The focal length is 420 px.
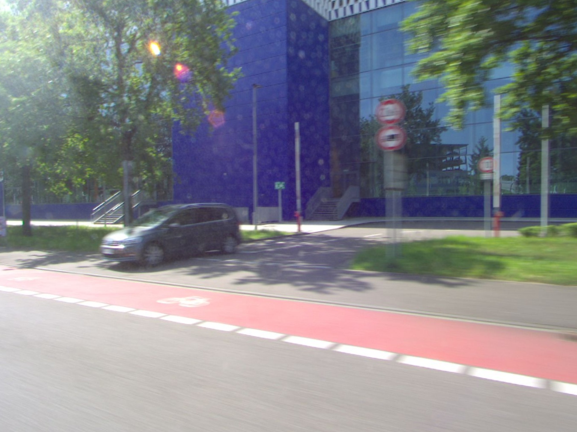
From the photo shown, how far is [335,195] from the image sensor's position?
38399 mm

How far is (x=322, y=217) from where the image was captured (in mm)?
33710

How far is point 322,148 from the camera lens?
119 feet

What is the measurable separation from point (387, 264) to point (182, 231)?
19.6 ft

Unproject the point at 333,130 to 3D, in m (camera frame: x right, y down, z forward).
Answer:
(4.03, -7.46, 38.08)

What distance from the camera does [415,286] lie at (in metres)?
8.14

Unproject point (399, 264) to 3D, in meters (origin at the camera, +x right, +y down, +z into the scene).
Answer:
(2.48, 1.05, 9.46)

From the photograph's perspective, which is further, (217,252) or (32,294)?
(217,252)

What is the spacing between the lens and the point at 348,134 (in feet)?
134

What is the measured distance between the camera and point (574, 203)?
2808cm

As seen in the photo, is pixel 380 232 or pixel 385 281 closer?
pixel 385 281

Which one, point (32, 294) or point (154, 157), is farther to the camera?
point (154, 157)

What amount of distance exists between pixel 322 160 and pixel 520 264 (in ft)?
90.9

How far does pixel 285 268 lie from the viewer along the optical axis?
10.4 metres

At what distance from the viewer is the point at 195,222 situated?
41.4 ft

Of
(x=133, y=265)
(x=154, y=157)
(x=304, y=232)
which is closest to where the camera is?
(x=133, y=265)

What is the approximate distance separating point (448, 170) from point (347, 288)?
27.1m

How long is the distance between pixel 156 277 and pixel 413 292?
595 centimetres

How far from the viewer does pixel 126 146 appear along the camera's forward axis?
790 inches

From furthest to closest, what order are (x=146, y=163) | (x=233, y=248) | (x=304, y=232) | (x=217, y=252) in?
1. (x=304, y=232)
2. (x=146, y=163)
3. (x=217, y=252)
4. (x=233, y=248)

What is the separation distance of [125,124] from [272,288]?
14.3m

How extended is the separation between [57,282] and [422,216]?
2861 cm

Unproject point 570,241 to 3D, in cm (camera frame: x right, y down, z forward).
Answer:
(1037, 90, 1549)
